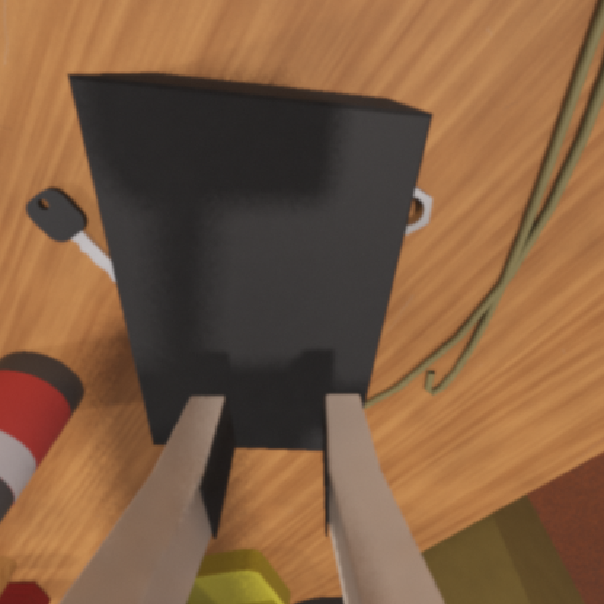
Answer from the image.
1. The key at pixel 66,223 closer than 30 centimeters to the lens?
Yep.
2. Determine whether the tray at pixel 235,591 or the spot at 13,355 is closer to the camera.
spot at 13,355
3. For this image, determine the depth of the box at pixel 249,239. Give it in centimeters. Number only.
10.0
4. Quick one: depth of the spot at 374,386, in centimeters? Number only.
20.3
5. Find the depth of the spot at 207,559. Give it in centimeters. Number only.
29.1
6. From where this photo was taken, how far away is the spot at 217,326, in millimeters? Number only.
114
